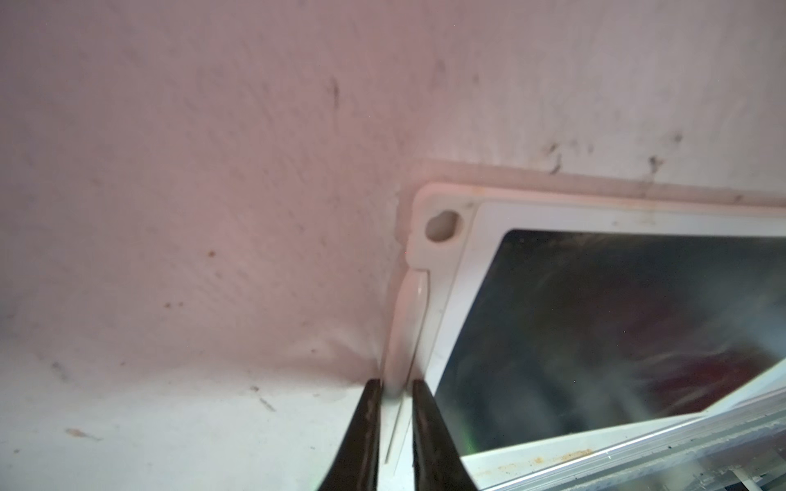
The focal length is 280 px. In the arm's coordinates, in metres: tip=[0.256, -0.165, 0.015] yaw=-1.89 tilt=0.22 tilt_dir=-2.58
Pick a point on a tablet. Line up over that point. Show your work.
Tablet: pixel (595, 340)
Spot straight below the gripper: (392, 390)
Error right in the picture ≈ 0.076 m
Error up in the picture ≈ 0.009 m
Picture right, in the arm's axes = (cos(yaw), sin(yaw)) = (cos(-1.89), sin(-1.89)) = (-0.314, -0.949)
Picture up, in the arm's axes = (-sin(yaw), cos(yaw)) = (0.949, -0.314)
Move = error right · picture right + error up · picture up = 0.076 · (-0.314, -0.949) + 0.009 · (0.949, -0.314) = (-0.015, -0.075) m
New position = tip + move = (0.256, -0.165) + (-0.015, -0.075) = (0.241, -0.240) m
Distance to move = √((-0.015)² + (-0.075)²) = 0.076 m
Lined up to begin with (within 0.02 m)? 0.076 ≥ 0.02, so no
